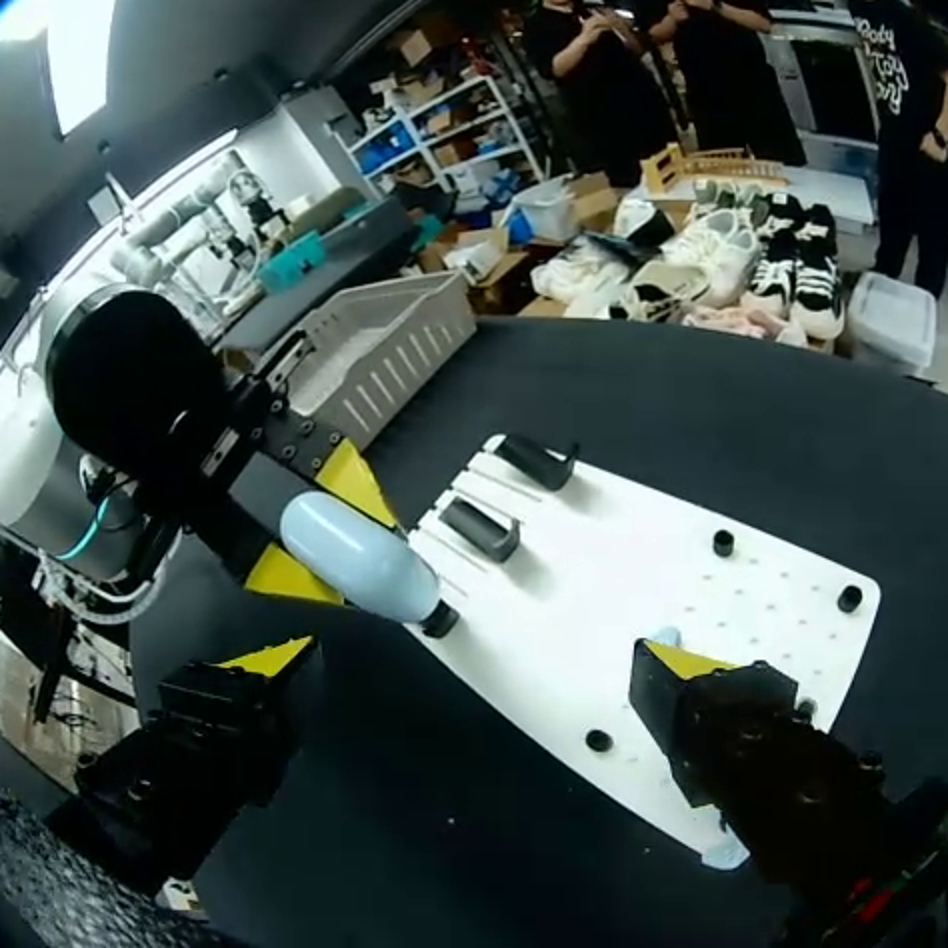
Prompt: Hey, how wide's the case? Tell me briefly.
Response: The case: about 0.9 inches.

Prompt: Find the depth of the case. Tell me briefly.
Response: The case sits about 4.5 inches away.

